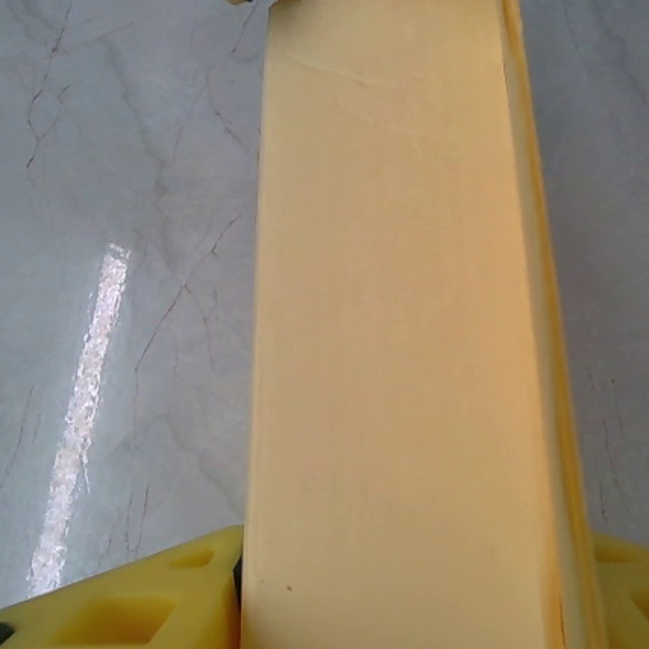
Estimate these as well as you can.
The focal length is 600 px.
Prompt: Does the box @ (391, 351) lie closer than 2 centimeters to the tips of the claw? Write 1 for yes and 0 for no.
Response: 0

